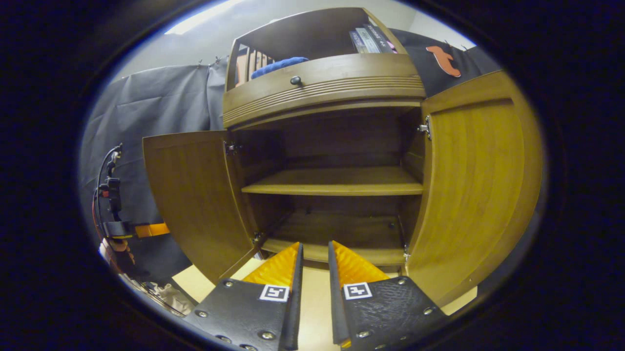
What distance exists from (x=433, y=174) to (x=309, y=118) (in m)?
0.327

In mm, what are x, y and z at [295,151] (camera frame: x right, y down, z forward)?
(-70, -127, 626)

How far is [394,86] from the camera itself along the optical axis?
22.0 cm

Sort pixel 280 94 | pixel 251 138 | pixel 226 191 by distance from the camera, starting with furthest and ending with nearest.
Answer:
pixel 251 138
pixel 226 191
pixel 280 94

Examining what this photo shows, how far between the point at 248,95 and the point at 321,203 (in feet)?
1.935

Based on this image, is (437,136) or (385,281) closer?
(385,281)

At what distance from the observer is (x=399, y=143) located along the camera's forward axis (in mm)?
484

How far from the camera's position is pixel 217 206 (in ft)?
1.189

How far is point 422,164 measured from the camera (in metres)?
0.296

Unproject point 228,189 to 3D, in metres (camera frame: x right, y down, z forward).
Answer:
(-0.239, 0.032, 0.397)

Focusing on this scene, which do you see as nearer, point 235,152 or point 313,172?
point 235,152

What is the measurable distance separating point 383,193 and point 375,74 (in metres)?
0.296

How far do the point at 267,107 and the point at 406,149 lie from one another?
413 mm

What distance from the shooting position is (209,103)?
616 millimetres

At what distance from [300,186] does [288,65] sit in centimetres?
37.1

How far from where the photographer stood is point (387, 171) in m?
0.463

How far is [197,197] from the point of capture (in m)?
0.308

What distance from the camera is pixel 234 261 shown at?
15.52 inches

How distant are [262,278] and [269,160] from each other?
52.7cm

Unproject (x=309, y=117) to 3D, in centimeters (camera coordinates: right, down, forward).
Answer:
(-0.9, -17.1, 35.3)

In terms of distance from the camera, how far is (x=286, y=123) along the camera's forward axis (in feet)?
1.361

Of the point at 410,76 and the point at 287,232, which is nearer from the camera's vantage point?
the point at 410,76

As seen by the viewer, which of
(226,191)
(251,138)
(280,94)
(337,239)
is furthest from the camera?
(337,239)
